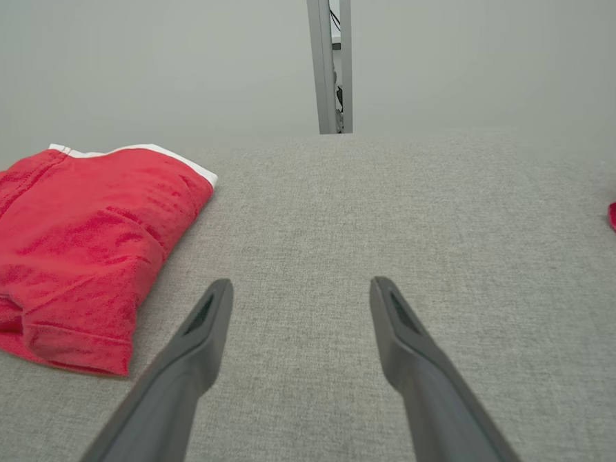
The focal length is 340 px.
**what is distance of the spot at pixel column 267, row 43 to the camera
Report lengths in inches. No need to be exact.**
It's about 24 in away.

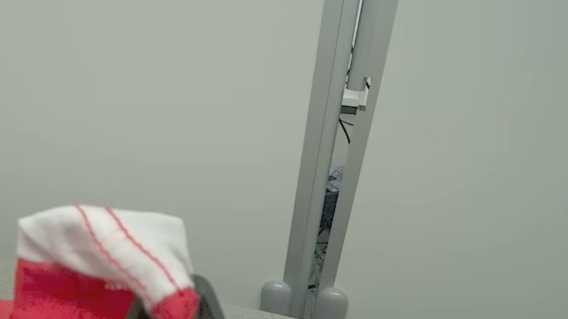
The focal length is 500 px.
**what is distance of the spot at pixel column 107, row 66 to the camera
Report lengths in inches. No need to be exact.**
It's about 24 in away.

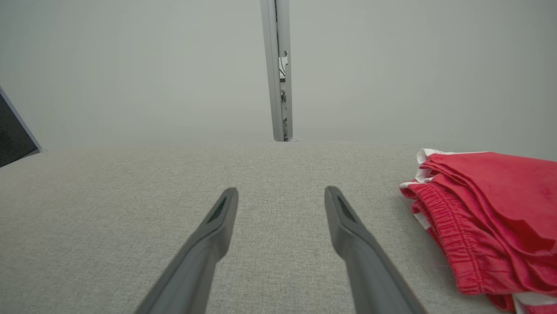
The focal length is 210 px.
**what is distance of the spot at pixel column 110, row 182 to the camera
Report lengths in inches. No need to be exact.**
It's about 13 in away.

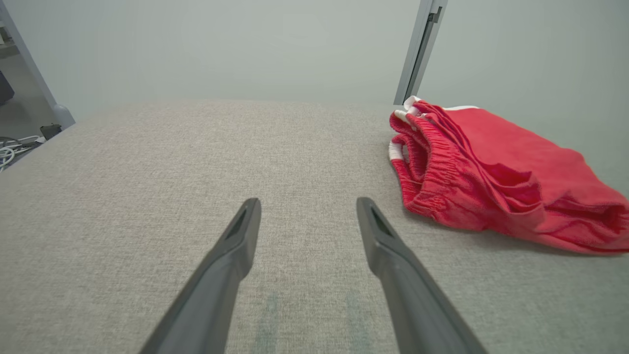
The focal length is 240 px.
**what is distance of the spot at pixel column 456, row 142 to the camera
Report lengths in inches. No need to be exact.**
It's about 7 in away.

